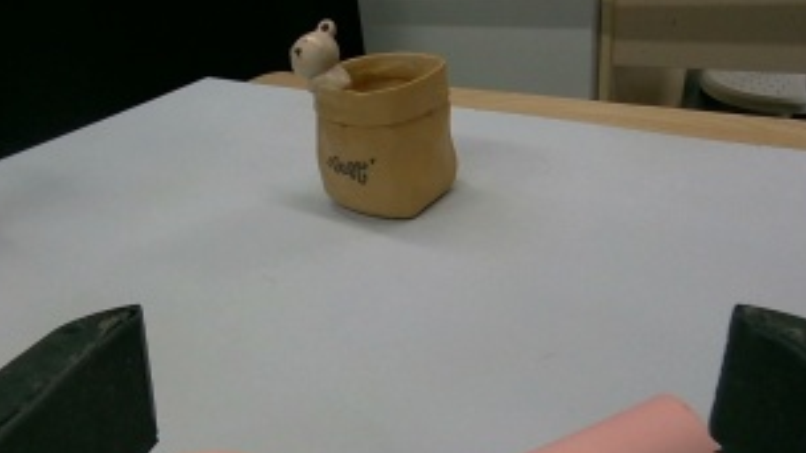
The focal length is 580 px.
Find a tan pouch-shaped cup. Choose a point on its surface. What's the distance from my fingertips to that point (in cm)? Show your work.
Where the fingertips would meet: at (423, 319), depth ≈ 11.2 cm
Tan pouch-shaped cup: at (385, 133), depth ≈ 30.5 cm
Forward = object depth − fingertip depth = 30.5 − 11.2 = 19.3 cm
Right of the fingertips ≈ -0.5 cm
Down from the fingertips ≈ -8.7 cm
Distance = √(forward² + right² + down²) = √(19.3² + (-0.5)² + (-8.7)²) = 21.2 cm
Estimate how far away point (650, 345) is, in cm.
21.9
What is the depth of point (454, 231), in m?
0.314
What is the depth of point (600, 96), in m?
1.376
